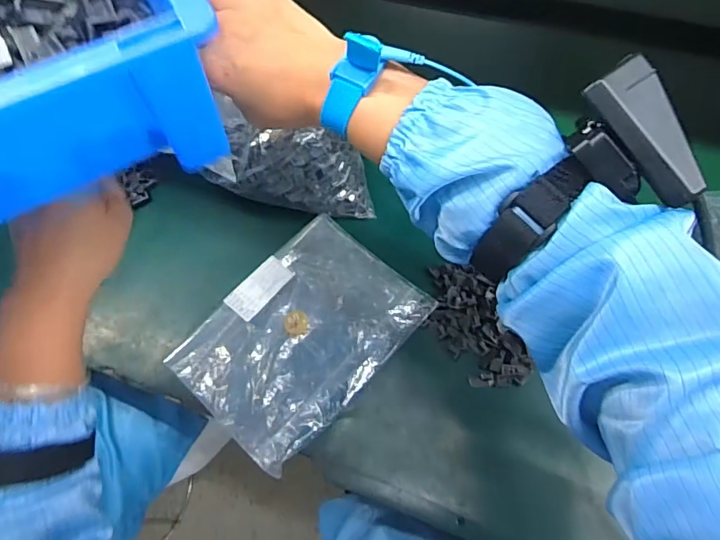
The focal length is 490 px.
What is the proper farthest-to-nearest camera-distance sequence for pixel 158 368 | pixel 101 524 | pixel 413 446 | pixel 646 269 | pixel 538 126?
pixel 158 368 → pixel 413 446 → pixel 101 524 → pixel 538 126 → pixel 646 269

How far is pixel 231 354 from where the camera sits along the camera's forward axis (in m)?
0.492

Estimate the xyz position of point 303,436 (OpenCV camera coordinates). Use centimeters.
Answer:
(-5.3, 15.5, 45.5)

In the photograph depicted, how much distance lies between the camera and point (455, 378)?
471mm

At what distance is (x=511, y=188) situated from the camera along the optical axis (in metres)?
0.239

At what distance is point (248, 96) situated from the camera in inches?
11.97

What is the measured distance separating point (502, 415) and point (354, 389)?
0.464ft

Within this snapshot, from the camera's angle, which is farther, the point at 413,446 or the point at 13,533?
the point at 413,446

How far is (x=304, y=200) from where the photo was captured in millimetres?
525

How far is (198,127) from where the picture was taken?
0.214 meters

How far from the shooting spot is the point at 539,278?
0.768 feet

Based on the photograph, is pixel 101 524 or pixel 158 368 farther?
pixel 158 368

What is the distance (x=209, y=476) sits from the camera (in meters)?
1.119

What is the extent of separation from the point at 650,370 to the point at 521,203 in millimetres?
91

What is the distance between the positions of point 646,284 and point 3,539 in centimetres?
35.9

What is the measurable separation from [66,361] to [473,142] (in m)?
0.278

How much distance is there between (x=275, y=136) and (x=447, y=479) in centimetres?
35.9

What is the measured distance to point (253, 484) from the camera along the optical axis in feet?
3.639

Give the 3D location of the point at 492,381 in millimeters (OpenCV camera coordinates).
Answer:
(126, 106, 464)

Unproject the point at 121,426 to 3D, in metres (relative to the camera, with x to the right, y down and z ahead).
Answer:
(-0.319, 0.209, 0.651)

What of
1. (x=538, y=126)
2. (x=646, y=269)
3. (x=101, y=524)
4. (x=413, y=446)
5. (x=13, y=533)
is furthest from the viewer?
(x=413, y=446)

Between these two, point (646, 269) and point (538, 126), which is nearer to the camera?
point (646, 269)

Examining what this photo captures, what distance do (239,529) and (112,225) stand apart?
3.209 feet
